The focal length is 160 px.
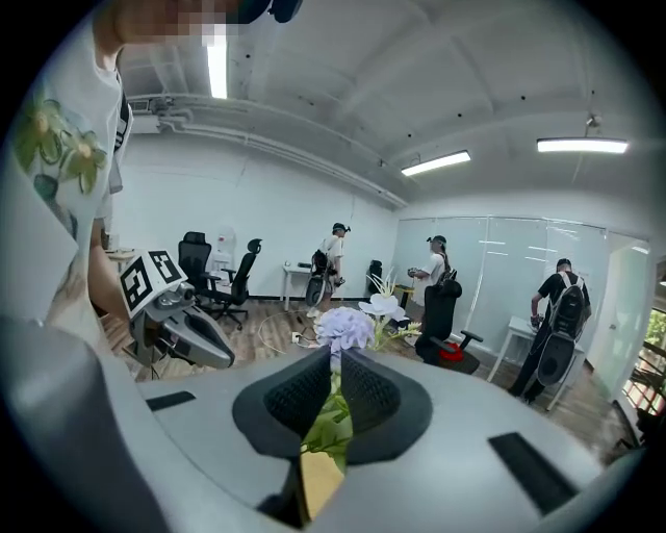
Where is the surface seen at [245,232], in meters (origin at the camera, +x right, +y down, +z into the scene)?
(-1.805, -0.722, 2.842)

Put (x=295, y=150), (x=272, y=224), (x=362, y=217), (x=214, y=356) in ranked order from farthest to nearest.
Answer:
(x=362, y=217) > (x=272, y=224) > (x=295, y=150) > (x=214, y=356)

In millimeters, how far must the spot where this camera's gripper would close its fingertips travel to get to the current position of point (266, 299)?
3551

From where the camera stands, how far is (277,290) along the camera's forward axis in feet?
11.066

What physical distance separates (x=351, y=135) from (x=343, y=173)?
3.810 feet

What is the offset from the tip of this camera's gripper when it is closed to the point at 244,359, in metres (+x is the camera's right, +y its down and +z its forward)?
(-0.998, 0.937, 1.338)

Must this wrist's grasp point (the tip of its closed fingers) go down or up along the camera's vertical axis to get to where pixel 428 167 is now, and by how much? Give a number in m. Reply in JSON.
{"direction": "up", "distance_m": 1.929}

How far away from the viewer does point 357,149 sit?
3.149 metres

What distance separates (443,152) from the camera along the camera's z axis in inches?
104.17

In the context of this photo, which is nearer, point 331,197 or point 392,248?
point 331,197

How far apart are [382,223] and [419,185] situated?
1479mm

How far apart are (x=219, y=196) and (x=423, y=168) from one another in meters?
3.926

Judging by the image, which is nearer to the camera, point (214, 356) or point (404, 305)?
point (214, 356)

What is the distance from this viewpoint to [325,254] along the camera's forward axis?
8.277 feet

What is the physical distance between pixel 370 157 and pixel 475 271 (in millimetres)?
3500

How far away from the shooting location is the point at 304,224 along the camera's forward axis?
343.7 centimetres

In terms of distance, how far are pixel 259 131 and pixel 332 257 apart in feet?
10.100

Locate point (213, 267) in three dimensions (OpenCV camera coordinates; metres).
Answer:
(-2.266, -0.038, 2.505)

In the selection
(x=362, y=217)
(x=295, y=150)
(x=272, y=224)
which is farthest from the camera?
(x=362, y=217)

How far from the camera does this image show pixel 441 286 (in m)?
1.403

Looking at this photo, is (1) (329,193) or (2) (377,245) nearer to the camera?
(1) (329,193)

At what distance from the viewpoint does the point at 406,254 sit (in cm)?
417.3

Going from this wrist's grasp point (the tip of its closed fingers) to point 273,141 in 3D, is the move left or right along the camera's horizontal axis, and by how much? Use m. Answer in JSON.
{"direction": "left", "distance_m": 1.106}

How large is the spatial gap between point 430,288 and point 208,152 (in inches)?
172.00

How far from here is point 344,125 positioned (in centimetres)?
281.4

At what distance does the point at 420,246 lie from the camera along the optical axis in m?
3.804

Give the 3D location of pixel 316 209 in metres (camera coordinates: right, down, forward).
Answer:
(-0.446, -1.379, 3.525)
